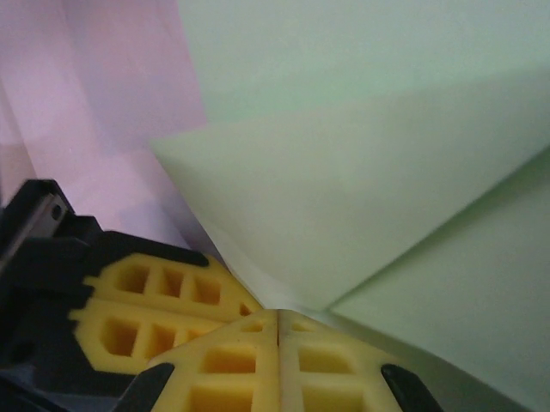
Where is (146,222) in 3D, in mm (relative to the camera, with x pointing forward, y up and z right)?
(199, -10, -75)

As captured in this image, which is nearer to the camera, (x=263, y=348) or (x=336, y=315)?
(x=263, y=348)

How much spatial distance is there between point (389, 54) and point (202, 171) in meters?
0.068

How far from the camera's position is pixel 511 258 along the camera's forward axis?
5.6 centimetres

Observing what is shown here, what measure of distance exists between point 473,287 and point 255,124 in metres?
0.065

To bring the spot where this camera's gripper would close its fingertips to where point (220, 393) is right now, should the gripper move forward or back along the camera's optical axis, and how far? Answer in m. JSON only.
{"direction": "back", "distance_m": 0.035}

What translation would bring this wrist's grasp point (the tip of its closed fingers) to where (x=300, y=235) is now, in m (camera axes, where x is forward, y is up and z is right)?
(0.001, 0.025, 0.006)

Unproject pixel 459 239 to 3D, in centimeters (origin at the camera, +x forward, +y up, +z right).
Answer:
(6.2, -0.6, 3.4)

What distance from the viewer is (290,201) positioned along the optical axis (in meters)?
0.094

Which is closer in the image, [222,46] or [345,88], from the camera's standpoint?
[345,88]

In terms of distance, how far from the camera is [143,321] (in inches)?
3.92

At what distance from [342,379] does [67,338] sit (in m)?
0.076

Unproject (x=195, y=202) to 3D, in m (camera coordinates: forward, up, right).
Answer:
(0.119, 0.001, -0.027)

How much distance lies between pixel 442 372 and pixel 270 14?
0.090 m

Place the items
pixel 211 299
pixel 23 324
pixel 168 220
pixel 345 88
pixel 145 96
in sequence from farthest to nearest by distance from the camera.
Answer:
pixel 168 220
pixel 145 96
pixel 211 299
pixel 23 324
pixel 345 88

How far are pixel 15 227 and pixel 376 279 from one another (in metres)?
0.118

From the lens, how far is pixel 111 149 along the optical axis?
20.6 centimetres

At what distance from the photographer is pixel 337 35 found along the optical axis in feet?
0.219

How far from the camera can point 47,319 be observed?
0.094 meters

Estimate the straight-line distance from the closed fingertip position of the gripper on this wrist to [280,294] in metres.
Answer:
0.016

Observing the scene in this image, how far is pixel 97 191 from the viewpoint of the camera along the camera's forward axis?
272 mm

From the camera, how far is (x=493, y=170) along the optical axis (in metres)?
0.054

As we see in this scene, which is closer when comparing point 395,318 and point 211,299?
point 395,318

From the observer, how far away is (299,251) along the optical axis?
97 mm

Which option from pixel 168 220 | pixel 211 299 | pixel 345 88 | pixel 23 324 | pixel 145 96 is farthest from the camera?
pixel 168 220

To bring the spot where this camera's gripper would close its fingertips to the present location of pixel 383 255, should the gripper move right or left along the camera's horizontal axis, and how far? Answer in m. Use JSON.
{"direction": "right", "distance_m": 0.023}
